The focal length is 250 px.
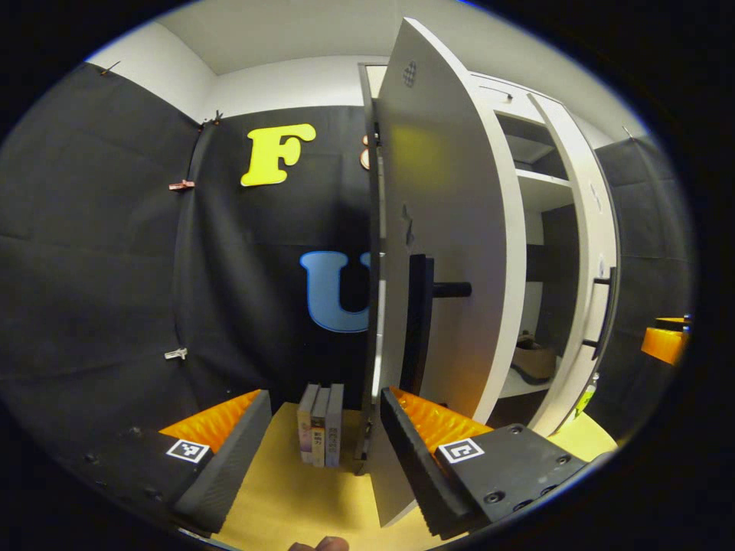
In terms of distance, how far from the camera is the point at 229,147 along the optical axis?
2.652 feet

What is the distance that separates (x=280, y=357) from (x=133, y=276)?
25.48 inches

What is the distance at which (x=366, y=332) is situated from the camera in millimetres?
920

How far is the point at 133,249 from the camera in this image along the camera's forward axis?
18.93 inches

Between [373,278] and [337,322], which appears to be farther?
[337,322]

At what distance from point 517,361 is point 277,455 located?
701 millimetres

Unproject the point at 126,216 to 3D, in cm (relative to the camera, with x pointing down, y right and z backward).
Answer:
(-21.3, -70.2, -44.0)

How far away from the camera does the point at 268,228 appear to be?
85.6cm

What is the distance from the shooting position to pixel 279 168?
2.783 feet

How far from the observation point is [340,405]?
0.532 metres

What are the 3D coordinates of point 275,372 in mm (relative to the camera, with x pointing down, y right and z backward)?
(449, -360, -868)

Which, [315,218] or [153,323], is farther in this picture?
[315,218]

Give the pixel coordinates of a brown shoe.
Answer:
[533, 358]

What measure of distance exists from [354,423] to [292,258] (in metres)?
0.722

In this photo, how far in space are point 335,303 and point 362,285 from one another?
127mm

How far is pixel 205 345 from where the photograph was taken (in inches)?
29.92

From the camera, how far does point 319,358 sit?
0.900 metres

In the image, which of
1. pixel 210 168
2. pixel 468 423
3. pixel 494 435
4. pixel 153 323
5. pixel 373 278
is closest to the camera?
pixel 494 435
